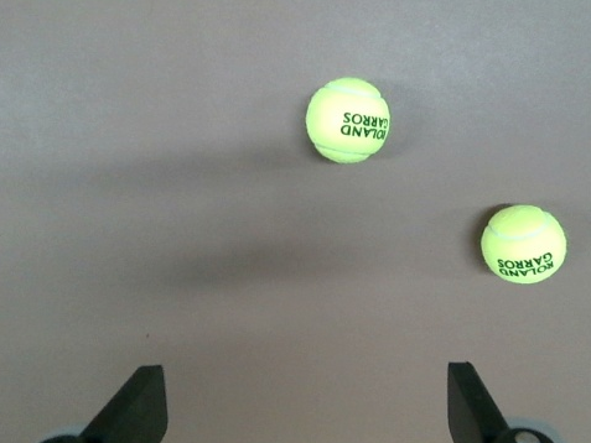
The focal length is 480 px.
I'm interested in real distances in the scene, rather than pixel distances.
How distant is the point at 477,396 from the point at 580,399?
1.429 feet

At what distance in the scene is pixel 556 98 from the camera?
39.3cm

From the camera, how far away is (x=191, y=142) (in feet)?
1.430

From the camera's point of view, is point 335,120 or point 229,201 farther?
point 229,201

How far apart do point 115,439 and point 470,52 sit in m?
0.385

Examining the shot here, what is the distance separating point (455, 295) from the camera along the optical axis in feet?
1.471

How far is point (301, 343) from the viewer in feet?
1.560

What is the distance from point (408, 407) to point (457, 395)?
38.2cm

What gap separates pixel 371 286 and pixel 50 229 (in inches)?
12.06

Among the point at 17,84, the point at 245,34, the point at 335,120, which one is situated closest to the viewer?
the point at 335,120

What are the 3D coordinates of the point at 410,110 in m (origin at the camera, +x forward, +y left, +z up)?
(0.409, -0.101, 0.097)

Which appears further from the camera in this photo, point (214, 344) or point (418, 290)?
point (214, 344)

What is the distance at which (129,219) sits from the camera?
0.460 metres

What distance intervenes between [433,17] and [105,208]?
0.339 m

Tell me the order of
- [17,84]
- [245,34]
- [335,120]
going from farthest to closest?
[17,84] > [245,34] > [335,120]

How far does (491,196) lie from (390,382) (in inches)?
8.24

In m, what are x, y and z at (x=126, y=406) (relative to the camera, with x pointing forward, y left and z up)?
(0.130, 0.043, -0.048)

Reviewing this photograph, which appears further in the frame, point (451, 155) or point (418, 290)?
point (418, 290)

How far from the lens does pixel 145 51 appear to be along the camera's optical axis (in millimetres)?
419

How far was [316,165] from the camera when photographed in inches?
16.91

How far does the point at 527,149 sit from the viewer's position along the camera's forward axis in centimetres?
40.7

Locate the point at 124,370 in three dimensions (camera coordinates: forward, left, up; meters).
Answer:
(0.501, 0.169, -0.149)

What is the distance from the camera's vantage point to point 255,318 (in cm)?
47.3
